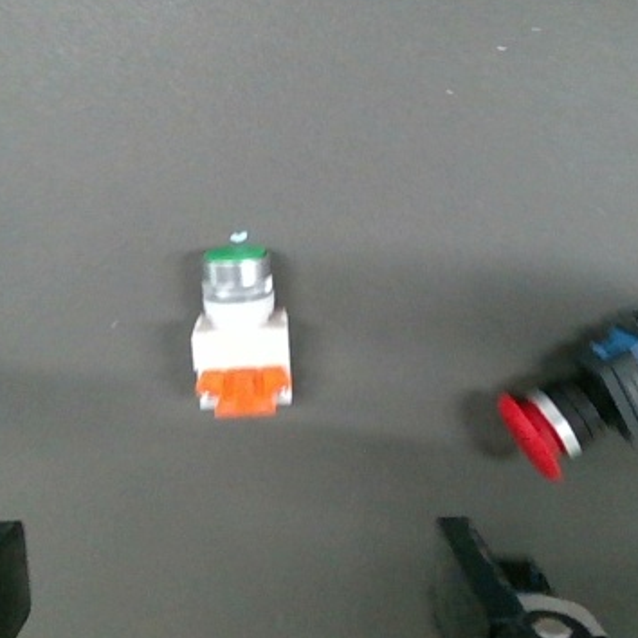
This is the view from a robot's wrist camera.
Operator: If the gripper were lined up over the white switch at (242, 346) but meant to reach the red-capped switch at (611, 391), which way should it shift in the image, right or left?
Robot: right
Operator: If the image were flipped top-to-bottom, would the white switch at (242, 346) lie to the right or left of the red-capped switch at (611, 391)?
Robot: left
